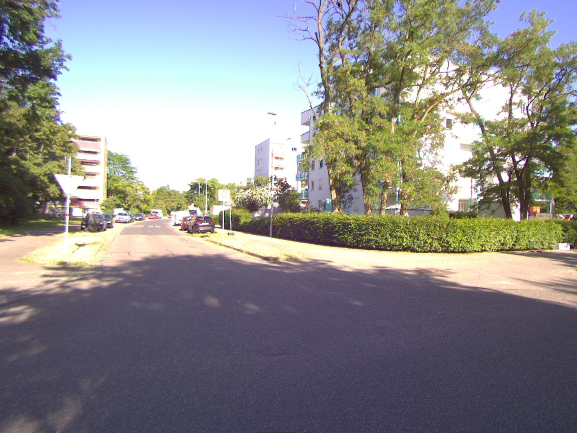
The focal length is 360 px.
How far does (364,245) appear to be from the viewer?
1739cm

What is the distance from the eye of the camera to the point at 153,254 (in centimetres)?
1354

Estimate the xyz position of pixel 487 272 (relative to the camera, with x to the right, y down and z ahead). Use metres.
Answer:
(6.00, 1.64, 10.73)

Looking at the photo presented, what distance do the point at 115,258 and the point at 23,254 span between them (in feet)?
8.82

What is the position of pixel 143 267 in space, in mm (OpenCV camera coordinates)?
(-4187, 1427, 10212)

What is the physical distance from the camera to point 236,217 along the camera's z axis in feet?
112

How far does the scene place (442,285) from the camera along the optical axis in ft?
28.5

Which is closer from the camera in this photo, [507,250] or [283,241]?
[507,250]

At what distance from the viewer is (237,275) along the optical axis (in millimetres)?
9129

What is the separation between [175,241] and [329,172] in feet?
32.5

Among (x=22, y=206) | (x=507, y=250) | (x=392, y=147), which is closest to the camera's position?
(x=507, y=250)

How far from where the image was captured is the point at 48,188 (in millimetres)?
35769

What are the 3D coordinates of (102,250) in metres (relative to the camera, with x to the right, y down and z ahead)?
(-7.76, 1.35, 14.73)

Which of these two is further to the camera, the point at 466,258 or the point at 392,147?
the point at 392,147

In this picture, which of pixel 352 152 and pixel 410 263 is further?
pixel 352 152

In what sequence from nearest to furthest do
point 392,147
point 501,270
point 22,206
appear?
point 501,270 → point 392,147 → point 22,206

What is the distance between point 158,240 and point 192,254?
717 centimetres

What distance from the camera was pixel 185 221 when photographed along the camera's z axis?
35.8 meters

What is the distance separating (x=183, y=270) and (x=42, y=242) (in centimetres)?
981

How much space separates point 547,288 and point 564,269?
3.80 metres

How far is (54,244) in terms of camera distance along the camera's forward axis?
14.4m

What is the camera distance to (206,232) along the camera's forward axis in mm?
27144

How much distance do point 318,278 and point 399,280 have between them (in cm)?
218
